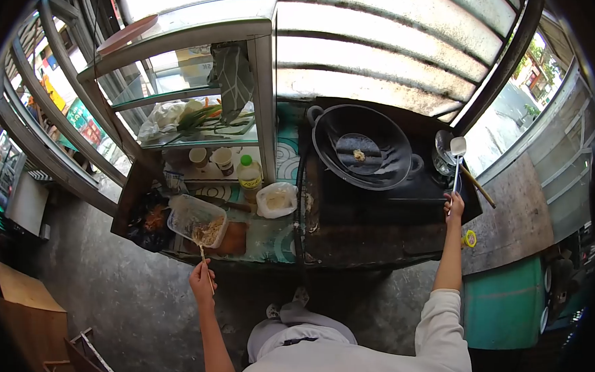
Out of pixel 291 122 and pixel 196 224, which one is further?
pixel 291 122

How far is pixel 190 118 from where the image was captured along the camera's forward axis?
1.894 feet

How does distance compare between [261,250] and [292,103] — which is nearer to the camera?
[261,250]

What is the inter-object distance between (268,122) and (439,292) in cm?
55.9

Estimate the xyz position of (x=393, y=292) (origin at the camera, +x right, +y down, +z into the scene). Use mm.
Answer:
(793, 864, 1387)

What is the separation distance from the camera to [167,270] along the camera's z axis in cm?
128.1

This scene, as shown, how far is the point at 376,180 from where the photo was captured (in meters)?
0.64

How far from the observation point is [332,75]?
70.4 cm

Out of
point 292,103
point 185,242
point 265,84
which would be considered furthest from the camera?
point 292,103

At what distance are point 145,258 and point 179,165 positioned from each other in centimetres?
118.2

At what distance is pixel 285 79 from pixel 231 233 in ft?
1.99

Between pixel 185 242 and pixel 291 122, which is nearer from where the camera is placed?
pixel 185 242

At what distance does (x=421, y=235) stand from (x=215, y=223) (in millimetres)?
836

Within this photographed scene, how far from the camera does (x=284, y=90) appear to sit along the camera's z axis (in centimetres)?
77.5

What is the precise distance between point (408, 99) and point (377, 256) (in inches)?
27.31

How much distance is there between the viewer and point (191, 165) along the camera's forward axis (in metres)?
0.70

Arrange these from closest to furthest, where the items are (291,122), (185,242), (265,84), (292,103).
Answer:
(265,84) < (185,242) < (292,103) < (291,122)

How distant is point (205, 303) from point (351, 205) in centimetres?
60.4

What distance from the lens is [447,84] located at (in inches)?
26.24

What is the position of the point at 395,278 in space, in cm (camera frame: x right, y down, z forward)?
(81.2, 75.9, 143.7)

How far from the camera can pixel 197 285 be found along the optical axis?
1.255ft

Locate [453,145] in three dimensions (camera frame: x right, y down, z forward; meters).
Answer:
(0.647, -0.167, 0.661)

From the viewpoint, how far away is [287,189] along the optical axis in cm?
70.6
